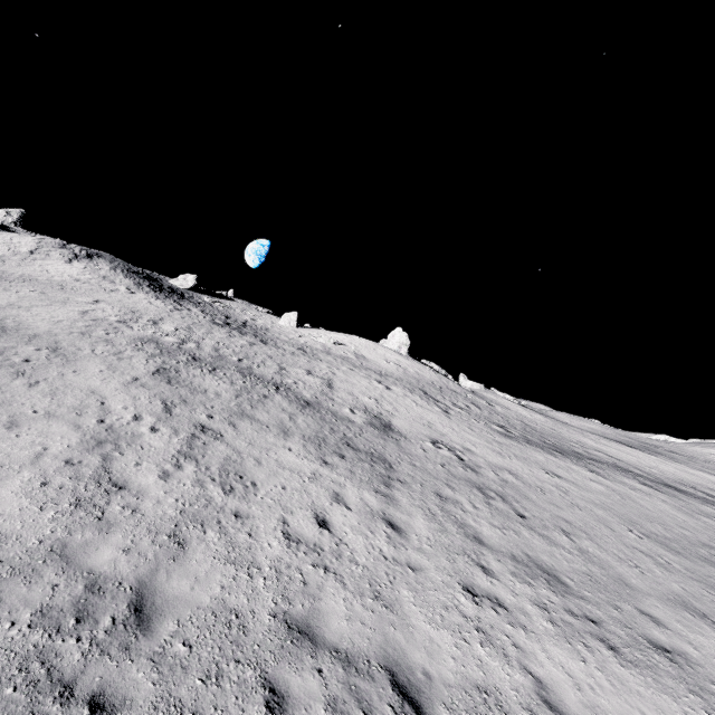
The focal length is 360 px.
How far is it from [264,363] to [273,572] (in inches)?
695

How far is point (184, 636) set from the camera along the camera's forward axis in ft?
16.9

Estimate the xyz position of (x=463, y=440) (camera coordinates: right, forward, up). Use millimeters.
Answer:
(5666, 19188, -4467)

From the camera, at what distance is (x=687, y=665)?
7379 millimetres

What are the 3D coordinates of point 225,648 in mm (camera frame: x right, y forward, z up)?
(-1904, 5141, -4185)

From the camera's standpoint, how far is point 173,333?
24234mm

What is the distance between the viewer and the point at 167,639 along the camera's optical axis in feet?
16.5

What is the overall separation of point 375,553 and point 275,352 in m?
21.8

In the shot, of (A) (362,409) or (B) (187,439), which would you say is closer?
(B) (187,439)

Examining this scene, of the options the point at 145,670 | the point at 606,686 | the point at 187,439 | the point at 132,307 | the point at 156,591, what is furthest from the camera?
the point at 132,307

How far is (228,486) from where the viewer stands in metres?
9.20

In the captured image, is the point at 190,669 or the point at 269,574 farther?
the point at 269,574

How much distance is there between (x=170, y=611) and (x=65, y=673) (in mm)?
1368

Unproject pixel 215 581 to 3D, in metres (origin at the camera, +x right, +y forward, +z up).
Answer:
(-2.49, 6.26, -3.92)

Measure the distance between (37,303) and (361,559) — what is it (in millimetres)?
24389

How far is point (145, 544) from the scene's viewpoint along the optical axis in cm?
662

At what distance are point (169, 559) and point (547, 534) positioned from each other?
10784mm

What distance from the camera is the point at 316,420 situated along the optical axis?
625 inches

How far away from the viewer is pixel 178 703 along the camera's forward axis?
4297 millimetres

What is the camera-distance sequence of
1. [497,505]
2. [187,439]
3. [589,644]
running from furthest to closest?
[497,505] → [187,439] → [589,644]

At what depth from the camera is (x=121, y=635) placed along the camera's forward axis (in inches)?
193

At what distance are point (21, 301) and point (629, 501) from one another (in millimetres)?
33861
